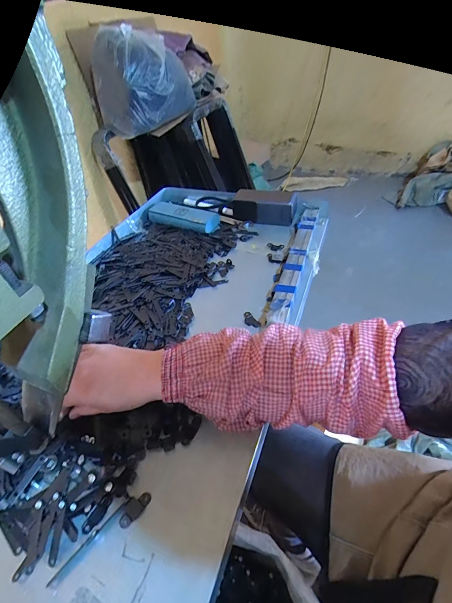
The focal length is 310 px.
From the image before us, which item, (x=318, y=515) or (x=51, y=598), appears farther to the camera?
(x=318, y=515)

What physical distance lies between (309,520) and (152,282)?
1.477 feet

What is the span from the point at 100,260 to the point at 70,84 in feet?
3.51

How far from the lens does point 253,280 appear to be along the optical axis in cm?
54.4

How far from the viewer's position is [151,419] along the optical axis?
36.6 centimetres

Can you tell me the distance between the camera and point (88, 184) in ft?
4.71

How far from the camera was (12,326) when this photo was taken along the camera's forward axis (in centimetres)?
17.3

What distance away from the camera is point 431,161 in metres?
2.24

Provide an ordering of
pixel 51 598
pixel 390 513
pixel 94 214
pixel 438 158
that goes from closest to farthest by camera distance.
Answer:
pixel 51 598 → pixel 390 513 → pixel 94 214 → pixel 438 158

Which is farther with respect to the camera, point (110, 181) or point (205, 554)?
point (110, 181)

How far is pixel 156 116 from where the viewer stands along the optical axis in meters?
1.21

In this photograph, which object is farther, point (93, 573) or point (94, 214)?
point (94, 214)

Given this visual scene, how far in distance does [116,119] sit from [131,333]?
43.11 inches

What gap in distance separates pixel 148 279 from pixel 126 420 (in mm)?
244

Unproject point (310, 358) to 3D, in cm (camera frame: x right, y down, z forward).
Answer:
(8.7, 5.8, 32.1)

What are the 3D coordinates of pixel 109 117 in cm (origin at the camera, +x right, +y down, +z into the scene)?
(-45.8, -72.5, 122.9)

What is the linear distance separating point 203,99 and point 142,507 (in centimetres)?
157.1

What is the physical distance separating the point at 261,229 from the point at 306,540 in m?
0.56

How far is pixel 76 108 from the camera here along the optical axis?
1.26 m

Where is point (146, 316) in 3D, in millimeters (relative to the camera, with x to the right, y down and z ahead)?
(-122, 23, 476)

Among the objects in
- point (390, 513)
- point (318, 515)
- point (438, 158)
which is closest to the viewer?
point (390, 513)

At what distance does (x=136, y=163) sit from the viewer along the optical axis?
1655mm

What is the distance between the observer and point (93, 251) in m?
0.60
